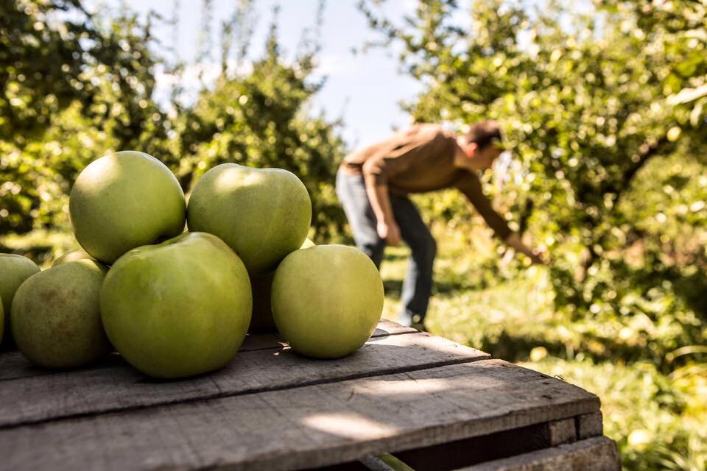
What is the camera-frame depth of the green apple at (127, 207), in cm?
42.2
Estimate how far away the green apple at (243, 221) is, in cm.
44.9
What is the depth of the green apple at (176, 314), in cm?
36.5
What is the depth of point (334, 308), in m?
0.424
